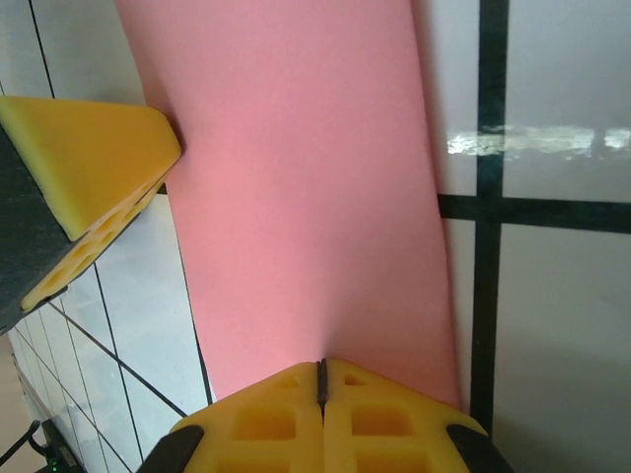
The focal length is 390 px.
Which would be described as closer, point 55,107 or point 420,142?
point 420,142

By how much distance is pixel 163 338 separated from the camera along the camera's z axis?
0.540ft

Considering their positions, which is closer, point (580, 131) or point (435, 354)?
point (580, 131)

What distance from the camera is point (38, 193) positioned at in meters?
0.081

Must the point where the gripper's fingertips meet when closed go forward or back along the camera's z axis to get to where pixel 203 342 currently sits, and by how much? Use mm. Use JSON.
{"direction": "forward", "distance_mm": 43}

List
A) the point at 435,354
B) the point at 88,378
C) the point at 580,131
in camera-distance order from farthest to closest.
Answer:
the point at 88,378, the point at 435,354, the point at 580,131

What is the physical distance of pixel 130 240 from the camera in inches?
6.37

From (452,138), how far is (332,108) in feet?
0.077

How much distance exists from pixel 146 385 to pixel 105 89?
141 millimetres

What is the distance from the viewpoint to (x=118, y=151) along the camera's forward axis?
0.095 m

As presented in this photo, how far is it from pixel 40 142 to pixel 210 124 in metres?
0.038

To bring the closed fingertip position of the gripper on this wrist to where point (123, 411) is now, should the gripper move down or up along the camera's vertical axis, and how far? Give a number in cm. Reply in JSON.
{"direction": "down", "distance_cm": 7.1}

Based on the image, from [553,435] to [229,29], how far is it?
10.1cm

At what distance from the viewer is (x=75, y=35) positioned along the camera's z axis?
148 millimetres

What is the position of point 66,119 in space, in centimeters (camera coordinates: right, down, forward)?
(-5.6, -2.7, 8.7)

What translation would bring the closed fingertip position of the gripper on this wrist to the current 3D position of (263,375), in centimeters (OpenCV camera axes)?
(-1.7, 0.6, 2.2)

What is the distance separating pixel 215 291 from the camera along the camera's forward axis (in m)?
0.120

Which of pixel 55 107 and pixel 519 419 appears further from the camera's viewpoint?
pixel 55 107

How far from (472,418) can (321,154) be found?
2.19 inches

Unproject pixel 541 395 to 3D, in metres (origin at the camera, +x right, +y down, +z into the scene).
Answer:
(0.036, 0.025, 0.061)

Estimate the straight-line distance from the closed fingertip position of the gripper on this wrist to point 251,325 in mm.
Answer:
29

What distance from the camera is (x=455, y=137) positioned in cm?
6.1

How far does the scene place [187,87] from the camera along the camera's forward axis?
10.3 centimetres

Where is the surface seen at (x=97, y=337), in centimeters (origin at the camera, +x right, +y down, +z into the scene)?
(-13.5, 6.0, 23.9)

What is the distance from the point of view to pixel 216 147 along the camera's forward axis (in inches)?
3.99

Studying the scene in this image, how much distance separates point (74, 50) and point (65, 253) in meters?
0.107

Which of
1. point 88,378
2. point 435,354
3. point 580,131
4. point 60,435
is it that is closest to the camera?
point 580,131
